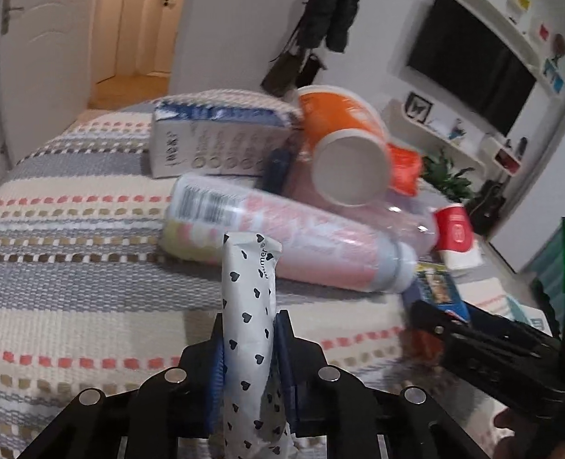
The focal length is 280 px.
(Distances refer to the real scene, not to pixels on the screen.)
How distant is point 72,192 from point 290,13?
1.597m

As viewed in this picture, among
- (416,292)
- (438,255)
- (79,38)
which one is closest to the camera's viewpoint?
(416,292)

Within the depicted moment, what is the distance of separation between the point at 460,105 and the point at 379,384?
2.108m

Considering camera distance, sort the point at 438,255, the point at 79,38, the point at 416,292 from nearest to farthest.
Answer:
the point at 416,292, the point at 438,255, the point at 79,38

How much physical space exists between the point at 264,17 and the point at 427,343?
1.671 meters

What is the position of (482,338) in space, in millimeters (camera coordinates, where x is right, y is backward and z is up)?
(123, -130, -61)

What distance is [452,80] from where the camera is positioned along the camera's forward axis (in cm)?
139.9

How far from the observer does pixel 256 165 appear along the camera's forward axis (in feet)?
0.756

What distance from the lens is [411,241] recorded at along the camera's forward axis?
0.214m

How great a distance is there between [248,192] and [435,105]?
1975 mm

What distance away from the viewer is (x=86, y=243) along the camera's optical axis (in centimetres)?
15.1

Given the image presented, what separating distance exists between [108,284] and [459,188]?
2.021 m

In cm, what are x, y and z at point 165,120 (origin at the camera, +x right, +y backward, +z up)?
(-7.9, -17.5, 7.8)

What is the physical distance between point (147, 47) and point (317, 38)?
7.923 feet

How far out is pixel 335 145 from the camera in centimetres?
15.4

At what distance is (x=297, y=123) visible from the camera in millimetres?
232

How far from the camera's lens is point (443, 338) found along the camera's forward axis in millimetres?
147

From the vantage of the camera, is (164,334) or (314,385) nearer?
(314,385)

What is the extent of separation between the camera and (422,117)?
5.369 feet

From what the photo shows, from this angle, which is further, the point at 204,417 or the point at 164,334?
the point at 164,334

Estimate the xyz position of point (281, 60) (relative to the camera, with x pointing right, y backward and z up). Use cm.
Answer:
(1.5, -118.7, 81.3)

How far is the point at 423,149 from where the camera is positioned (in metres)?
1.826

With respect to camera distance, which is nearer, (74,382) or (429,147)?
(74,382)
